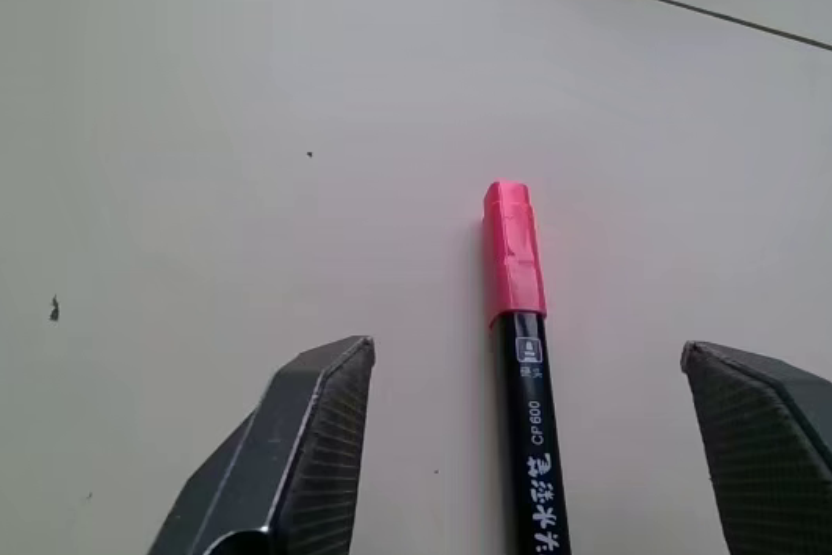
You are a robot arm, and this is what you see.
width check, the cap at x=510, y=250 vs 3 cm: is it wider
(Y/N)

N.

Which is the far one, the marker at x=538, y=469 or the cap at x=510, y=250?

I think the cap.

